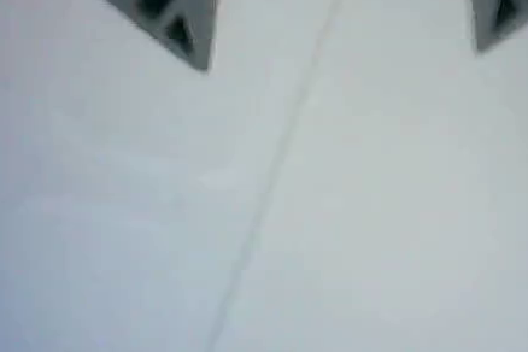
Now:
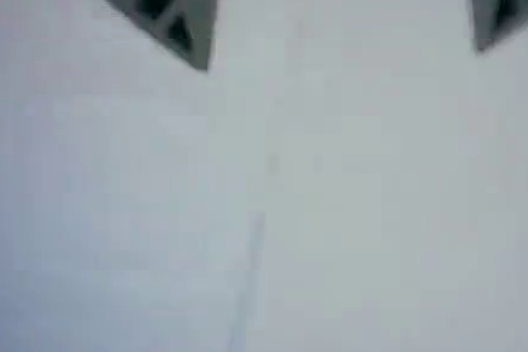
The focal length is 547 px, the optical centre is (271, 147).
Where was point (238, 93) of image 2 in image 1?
[273, 67]
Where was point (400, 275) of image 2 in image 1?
[439, 254]
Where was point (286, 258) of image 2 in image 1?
[316, 231]
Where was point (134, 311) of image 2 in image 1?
[153, 277]
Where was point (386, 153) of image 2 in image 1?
[423, 131]
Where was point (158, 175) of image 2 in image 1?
[188, 142]
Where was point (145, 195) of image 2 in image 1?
[173, 161]
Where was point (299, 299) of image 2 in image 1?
[329, 274]
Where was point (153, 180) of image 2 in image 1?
[183, 146]
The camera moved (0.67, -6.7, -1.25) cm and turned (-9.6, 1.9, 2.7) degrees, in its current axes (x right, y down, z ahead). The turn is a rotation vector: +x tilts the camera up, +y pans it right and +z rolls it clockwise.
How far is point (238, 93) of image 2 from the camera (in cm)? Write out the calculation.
Same point in image 1: (273, 67)
Lens distortion: small
Without the rotation = (273, 67) rotated by (9.6, -1.9, -2.7) degrees = (248, -30)
Disparity in y = -30 - 93 = -123 px
Pixels from centre = -30 - 147 = -177 px
Depth = (focal length × move down - pixels from centre × move ahead) / disparity = (547 × (-6.7) - (-177) × (-1.25)) / (-123) = (-3664.9 - 221.25) / (-123) = -3886.15 / (-123) = 31.6 cm
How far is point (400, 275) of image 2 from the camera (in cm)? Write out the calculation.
Same point in image 1: (439, 254)
Lens distortion: small
Without the rotation = (439, 254) rotated by (9.6, -1.9, -2.7) degrees = (419, 153)
Disparity in y = 153 - 275 = -122 px
Pixels from centre = 153 - 147 = 6 px
Depth = (focal length × move down - pixels from centre × move ahead) / disparity = (547 × (-6.7) - 6 × (-1.25)) / (-122) = (-3664.9 - (-7.5)) / (-122) = -3657.4 / (-122) = 30.0 cm
